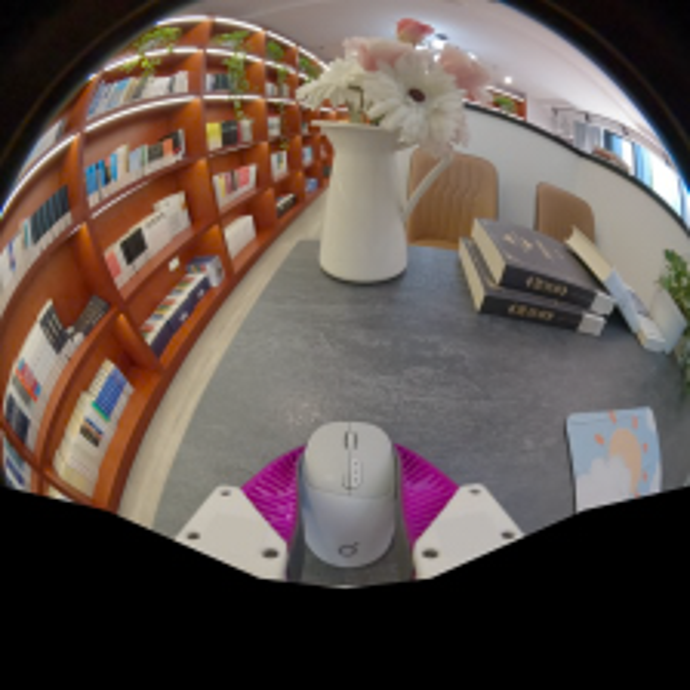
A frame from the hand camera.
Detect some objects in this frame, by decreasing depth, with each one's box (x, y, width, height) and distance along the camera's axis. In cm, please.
thick black book: [222, 120, 15, 25]; 127.6 cm
brown chair: [407, 148, 92, 102]; 93.9 cm
white pitcher vase: [314, 120, 136, 163]; 30.8 cm
thick black book: [459, 237, 148, 99]; 28.5 cm
thick black book: [471, 219, 145, 95]; 28.0 cm

